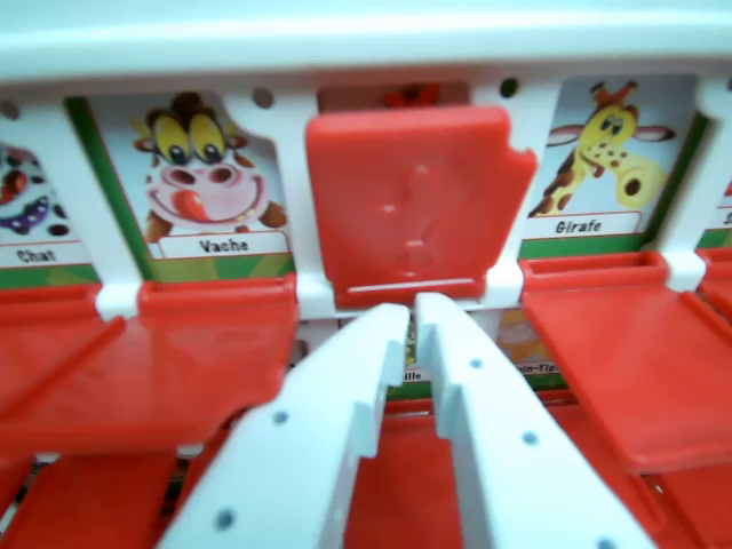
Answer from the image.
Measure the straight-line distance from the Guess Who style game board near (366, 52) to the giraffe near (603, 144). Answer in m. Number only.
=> 0.041
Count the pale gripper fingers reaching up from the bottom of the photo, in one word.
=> Two
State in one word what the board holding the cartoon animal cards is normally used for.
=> Playing
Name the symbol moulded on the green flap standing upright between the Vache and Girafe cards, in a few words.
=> Question mark, but the flap is red
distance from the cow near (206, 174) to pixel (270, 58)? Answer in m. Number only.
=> 0.024
